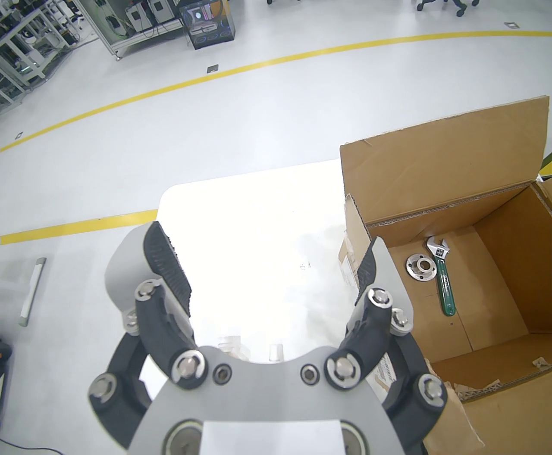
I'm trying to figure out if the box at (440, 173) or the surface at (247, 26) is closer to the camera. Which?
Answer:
The box at (440, 173).
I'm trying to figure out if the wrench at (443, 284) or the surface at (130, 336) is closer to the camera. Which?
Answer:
The surface at (130, 336).
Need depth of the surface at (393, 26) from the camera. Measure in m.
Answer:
About 1.803 metres.
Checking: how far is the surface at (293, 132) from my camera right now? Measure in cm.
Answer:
About 143.5 centimetres.
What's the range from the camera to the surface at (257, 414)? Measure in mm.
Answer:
About 53 millimetres.
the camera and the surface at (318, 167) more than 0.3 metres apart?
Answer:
Yep.
